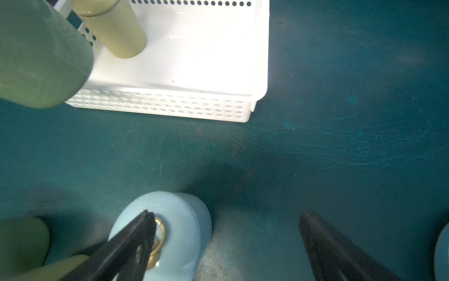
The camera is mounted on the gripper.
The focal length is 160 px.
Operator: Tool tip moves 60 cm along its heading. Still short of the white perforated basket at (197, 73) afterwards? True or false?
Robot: false
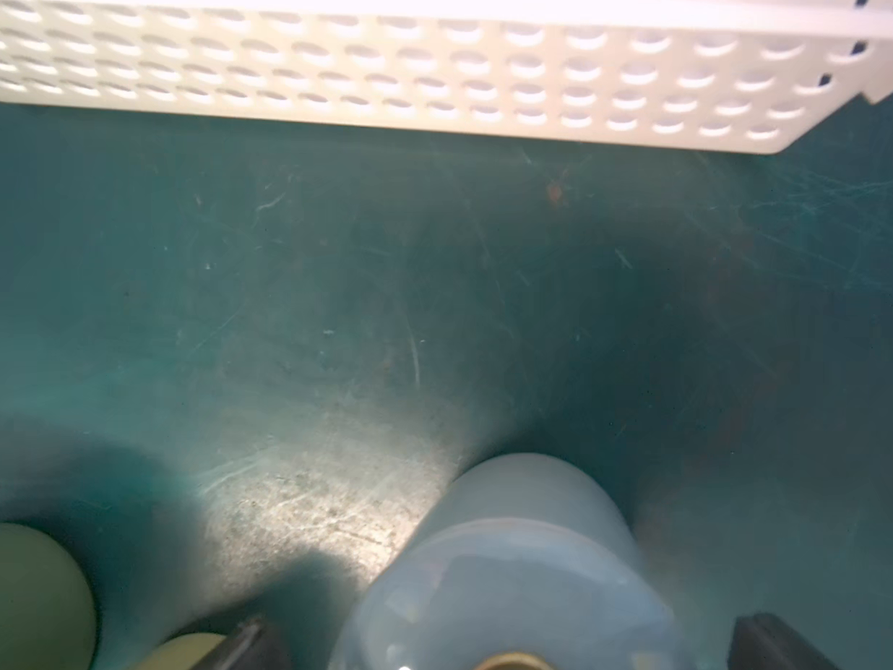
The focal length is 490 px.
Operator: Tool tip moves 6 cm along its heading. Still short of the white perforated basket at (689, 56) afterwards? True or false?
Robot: true
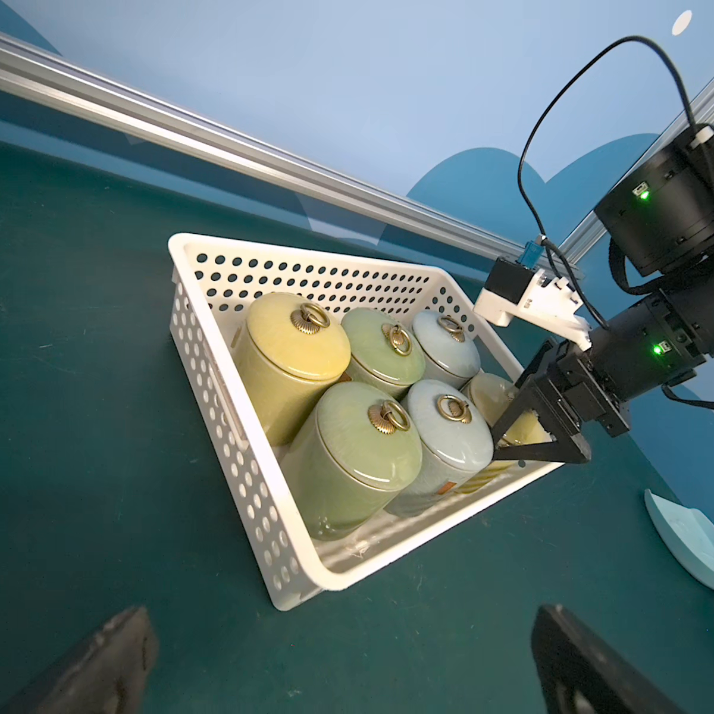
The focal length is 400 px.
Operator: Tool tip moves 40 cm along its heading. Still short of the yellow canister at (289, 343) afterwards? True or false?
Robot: false
